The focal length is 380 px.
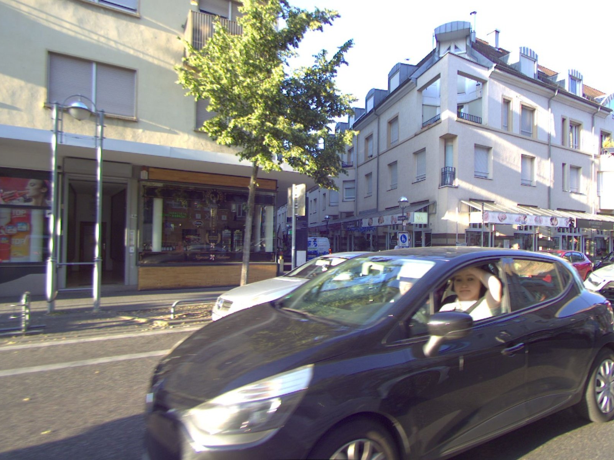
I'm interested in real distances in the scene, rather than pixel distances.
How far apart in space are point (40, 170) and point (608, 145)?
3116 cm

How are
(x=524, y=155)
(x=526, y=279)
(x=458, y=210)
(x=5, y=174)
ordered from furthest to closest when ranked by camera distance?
(x=524, y=155), (x=458, y=210), (x=5, y=174), (x=526, y=279)

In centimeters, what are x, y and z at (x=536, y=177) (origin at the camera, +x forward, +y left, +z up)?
(2179, -1349, 298)

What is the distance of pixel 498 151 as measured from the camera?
2006 cm

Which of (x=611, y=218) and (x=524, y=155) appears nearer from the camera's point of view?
(x=524, y=155)

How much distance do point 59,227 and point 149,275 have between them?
266cm

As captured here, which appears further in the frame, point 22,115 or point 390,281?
point 22,115

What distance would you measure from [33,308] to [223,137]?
5513 mm

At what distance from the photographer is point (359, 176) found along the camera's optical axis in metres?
29.2

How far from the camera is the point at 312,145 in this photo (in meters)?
9.20

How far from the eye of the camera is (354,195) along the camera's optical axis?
29790mm

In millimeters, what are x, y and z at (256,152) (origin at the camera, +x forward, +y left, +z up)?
(9037, 1198, 1773)

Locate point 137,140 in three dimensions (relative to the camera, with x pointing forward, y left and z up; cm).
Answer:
(991, 435, 221)

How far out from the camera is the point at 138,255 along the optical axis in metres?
11.5

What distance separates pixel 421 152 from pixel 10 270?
724 inches

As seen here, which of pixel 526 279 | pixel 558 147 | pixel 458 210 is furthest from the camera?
pixel 558 147

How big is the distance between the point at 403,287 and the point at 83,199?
16.0m

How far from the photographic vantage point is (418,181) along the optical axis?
20.5 metres

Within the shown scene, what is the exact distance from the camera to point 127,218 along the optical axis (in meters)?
11.5

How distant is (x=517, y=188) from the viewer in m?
20.9

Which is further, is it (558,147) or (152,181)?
(558,147)

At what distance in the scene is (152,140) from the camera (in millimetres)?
11821

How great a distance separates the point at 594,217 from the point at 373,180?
1504cm
